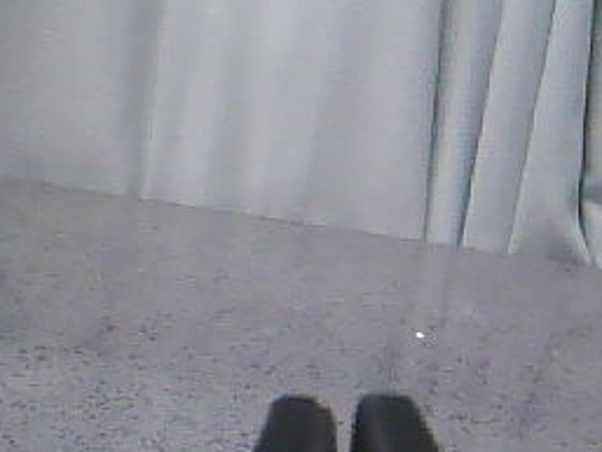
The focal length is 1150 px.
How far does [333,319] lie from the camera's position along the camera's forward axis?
596 mm

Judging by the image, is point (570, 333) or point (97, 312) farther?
point (570, 333)

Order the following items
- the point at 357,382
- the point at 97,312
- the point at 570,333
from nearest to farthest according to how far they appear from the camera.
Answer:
the point at 357,382, the point at 97,312, the point at 570,333

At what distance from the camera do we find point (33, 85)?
0.762 metres

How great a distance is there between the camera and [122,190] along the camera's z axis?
78.7cm

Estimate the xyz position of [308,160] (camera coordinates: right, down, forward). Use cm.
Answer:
(0.5, -4.4, 77.6)

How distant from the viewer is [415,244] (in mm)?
763

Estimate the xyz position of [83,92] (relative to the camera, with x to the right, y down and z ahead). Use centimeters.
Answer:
(-14.4, -8.9, 76.6)

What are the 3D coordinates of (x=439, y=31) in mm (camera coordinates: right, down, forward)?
(93, -130, 763)

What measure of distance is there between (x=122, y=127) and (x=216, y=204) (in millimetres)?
82

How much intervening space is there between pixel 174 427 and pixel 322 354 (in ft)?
0.380

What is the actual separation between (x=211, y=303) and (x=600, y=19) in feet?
1.114

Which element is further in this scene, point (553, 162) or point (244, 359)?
point (553, 162)

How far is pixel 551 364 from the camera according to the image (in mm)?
583

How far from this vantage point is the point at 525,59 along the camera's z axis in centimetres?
74.6

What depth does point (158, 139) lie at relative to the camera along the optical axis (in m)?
0.788

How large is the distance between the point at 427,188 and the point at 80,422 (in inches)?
15.67

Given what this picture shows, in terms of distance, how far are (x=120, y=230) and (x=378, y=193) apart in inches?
7.17

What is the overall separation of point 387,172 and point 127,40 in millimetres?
194

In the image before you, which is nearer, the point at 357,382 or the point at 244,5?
the point at 357,382

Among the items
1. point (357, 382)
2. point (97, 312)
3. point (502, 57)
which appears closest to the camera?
point (357, 382)

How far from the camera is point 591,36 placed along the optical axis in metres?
0.749

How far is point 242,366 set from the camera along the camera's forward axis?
0.517 m
